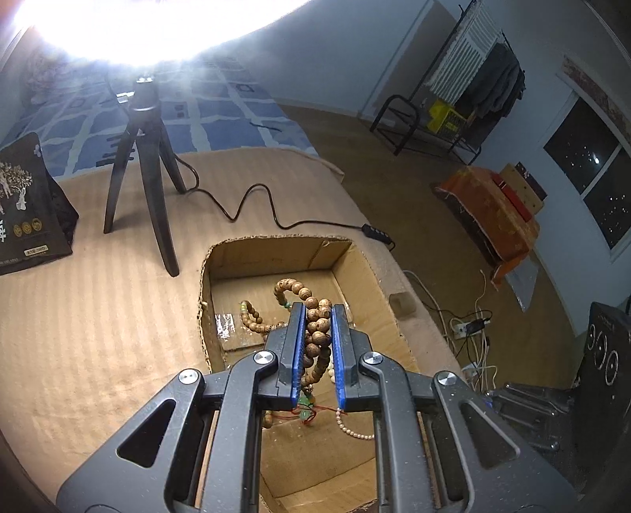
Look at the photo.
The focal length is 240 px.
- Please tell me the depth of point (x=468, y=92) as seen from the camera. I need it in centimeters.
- Roughly 144.6 cm.
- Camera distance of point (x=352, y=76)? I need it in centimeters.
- Roughly 147.5 cm.
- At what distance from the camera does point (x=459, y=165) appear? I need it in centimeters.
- I'd say 225.2 cm.
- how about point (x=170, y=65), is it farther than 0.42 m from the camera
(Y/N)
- Y
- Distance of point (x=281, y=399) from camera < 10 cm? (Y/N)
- Y
